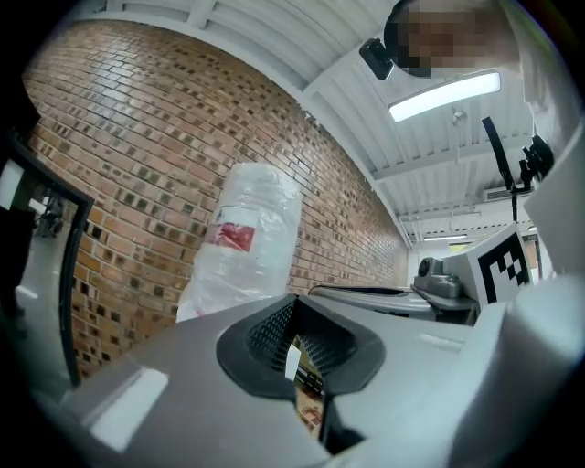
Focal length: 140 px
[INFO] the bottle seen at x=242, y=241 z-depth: 27 cm.
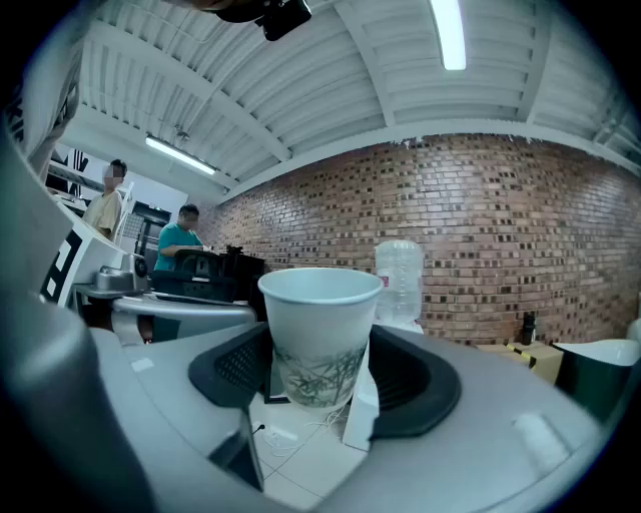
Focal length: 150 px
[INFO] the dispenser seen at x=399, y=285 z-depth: 67 cm.
